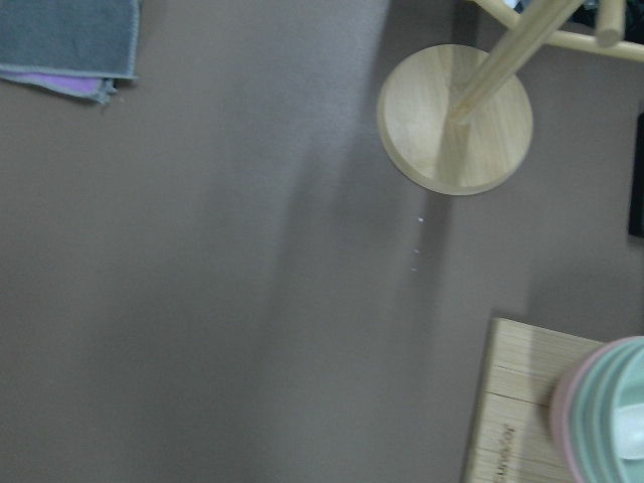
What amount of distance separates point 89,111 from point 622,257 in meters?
0.51

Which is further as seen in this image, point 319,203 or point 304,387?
point 319,203

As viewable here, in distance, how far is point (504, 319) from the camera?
1.319 feet

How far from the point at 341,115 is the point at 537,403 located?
305 millimetres

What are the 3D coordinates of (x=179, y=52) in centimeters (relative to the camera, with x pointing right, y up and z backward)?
(-13.5, 17.5, -43.6)

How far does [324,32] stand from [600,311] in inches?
14.39

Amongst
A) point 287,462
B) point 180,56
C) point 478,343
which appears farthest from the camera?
point 180,56

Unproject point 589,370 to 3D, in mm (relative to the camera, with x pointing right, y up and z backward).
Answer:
(184, -91, -322)

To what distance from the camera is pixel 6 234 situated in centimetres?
39.0

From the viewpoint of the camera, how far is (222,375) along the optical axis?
0.38 m

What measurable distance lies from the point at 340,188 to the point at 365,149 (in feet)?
0.15

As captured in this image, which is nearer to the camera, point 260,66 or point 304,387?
point 304,387

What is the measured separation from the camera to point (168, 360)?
1.248 ft

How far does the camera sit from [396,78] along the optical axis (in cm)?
43.1

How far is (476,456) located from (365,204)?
229mm

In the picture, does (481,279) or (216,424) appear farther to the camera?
(481,279)

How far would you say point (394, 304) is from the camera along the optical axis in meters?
0.40

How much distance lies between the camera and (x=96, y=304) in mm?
385

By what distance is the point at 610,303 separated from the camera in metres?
0.42

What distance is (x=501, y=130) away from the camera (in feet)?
1.41

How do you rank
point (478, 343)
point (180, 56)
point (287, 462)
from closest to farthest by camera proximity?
point (287, 462)
point (478, 343)
point (180, 56)

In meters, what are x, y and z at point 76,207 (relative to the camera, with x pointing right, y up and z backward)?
(-0.211, 0.028, -0.399)

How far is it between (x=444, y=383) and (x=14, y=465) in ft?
1.14
